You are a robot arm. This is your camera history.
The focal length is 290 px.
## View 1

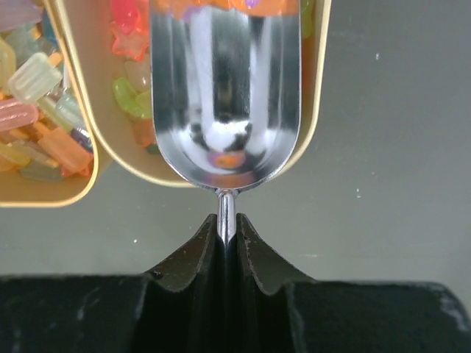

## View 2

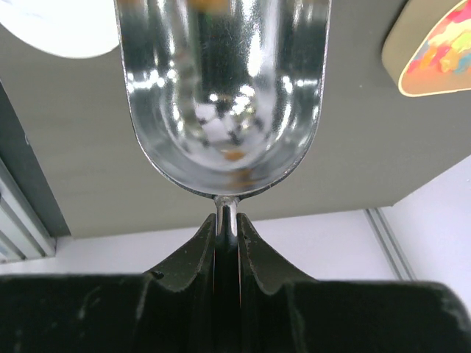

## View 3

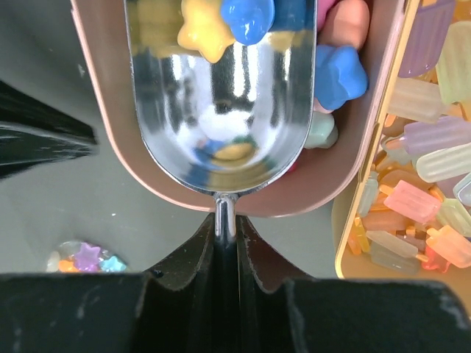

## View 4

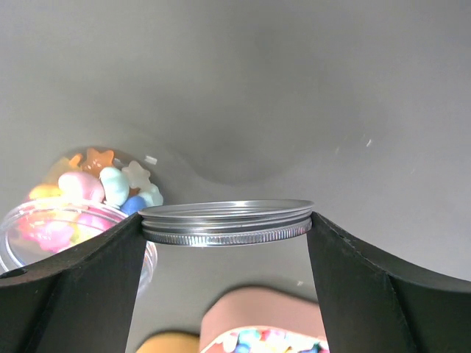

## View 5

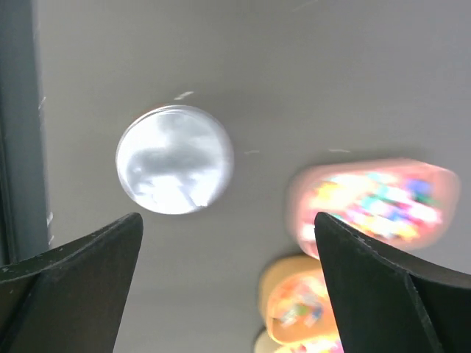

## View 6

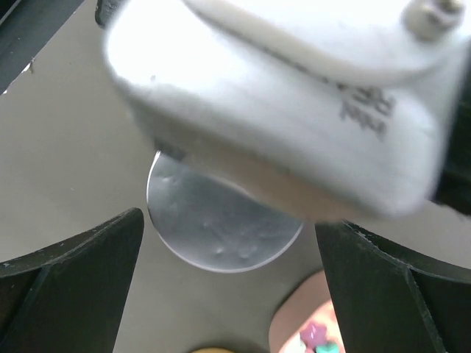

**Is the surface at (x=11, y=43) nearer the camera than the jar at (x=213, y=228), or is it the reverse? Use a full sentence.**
Of the surface at (x=11, y=43) and the jar at (x=213, y=228), nearest the camera position is the jar at (x=213, y=228).

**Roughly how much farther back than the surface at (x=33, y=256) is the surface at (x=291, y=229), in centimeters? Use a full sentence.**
The camera's distance to the surface at (x=291, y=229) is greater than its distance to the surface at (x=33, y=256) by 6.0 cm.

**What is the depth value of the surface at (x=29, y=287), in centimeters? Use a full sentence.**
The range from the camera to the surface at (x=29, y=287) is 6.6 cm.

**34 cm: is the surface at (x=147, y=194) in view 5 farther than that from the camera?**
No

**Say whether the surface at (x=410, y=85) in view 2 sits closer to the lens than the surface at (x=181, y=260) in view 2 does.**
No

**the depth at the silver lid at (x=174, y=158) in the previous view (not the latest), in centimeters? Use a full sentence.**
The camera depth at the silver lid at (x=174, y=158) in the previous view (not the latest) is 22.0 cm.

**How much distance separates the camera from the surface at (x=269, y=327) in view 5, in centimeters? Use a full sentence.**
The camera is separated from the surface at (x=269, y=327) in view 5 by 34.1 cm.

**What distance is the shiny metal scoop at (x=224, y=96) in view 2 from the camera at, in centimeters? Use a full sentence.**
The depth of the shiny metal scoop at (x=224, y=96) in view 2 is 9.6 cm.

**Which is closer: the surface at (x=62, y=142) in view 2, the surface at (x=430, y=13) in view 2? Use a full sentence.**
Between the surface at (x=62, y=142) in view 2 and the surface at (x=430, y=13) in view 2, the lens is nearest to the surface at (x=430, y=13) in view 2.

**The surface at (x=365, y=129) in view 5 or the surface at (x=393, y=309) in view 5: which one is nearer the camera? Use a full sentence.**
Measured from the camera, the closer of the surface at (x=365, y=129) in view 5 and the surface at (x=393, y=309) in view 5 is the surface at (x=393, y=309) in view 5.

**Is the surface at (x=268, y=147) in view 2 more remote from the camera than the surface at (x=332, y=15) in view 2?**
No

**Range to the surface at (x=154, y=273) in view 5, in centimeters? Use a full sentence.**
The depth of the surface at (x=154, y=273) in view 5 is 32.3 cm.

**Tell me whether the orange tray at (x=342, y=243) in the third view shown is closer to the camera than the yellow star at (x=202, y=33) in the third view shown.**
No

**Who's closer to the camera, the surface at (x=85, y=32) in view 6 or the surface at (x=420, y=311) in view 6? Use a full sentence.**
In the depth comparison of the surface at (x=85, y=32) in view 6 and the surface at (x=420, y=311) in view 6, the closer one is the surface at (x=420, y=311) in view 6.

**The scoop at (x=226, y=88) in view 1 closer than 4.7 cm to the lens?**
No

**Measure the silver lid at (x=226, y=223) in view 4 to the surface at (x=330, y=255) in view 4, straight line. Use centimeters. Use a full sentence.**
A string stretched from the silver lid at (x=226, y=223) in view 4 to the surface at (x=330, y=255) in view 4 would measure 4.4 cm.

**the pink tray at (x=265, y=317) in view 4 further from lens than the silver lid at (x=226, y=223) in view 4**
Yes

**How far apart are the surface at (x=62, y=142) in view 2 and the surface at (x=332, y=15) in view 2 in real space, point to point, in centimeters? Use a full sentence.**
The real-world distance between the surface at (x=62, y=142) in view 2 and the surface at (x=332, y=15) in view 2 is approximately 27.2 cm.

